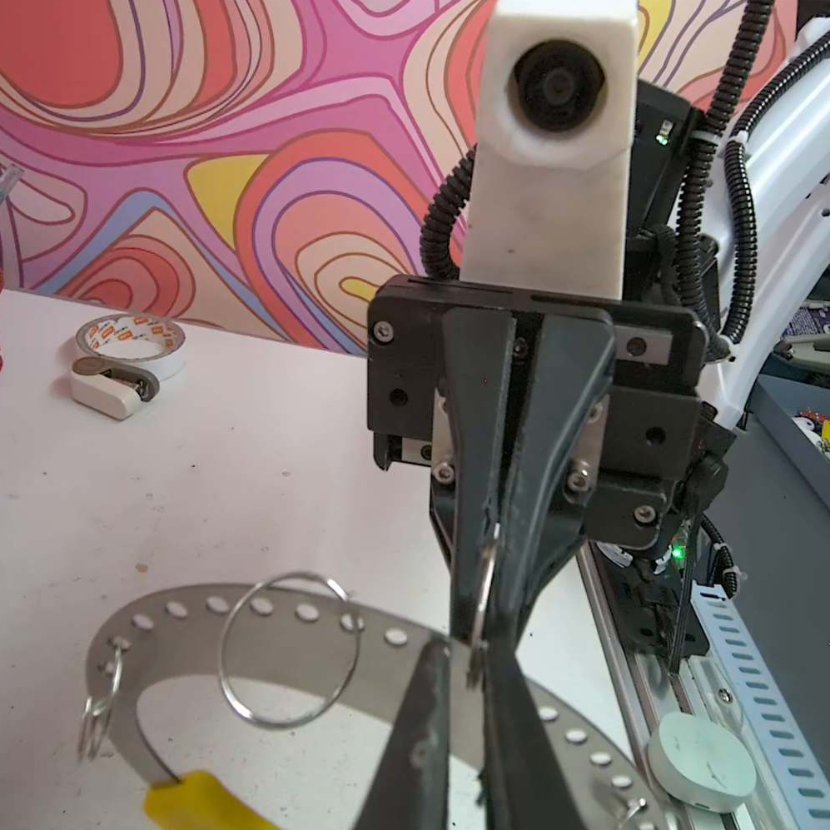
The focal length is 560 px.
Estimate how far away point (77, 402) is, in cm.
48.0
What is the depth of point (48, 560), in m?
0.356
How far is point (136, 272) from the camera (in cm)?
68.2
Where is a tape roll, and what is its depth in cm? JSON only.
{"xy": [141, 340], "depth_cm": 55.9}
